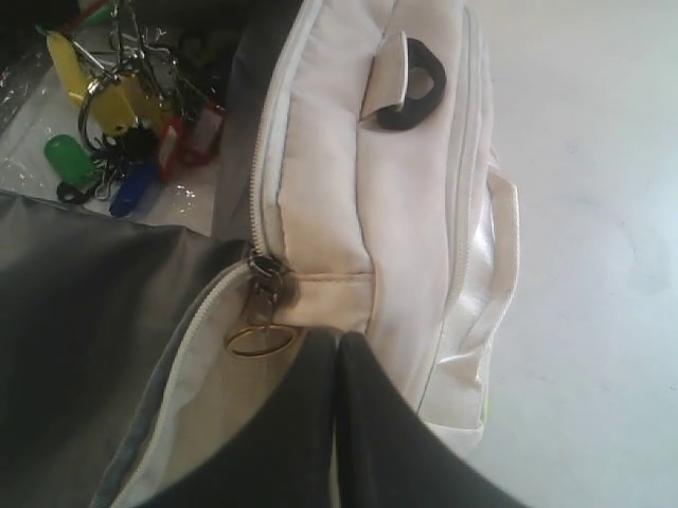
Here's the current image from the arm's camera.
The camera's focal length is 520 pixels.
Give me the difference in range between the point at (310, 143) and the point at (412, 479), the first being farther. I need it in mm.
128
Which one is closer up, the point at (246, 259) or the point at (517, 342)?
point at (246, 259)
Which one is closer up, the point at (648, 52) or the point at (264, 92)?
point at (264, 92)
At what distance from the camera does the point at (217, 313) appear? I need it in mm.
196
How far is the point at (310, 143) away from the point at (246, 259)? I need it in mm.
49
If you stretched a string from the point at (217, 313) straight to the point at (517, 342), how long would it be? I need it in mm.
227
How far is the point at (264, 92) located from the point at (648, 52)? I need it in mm.
361
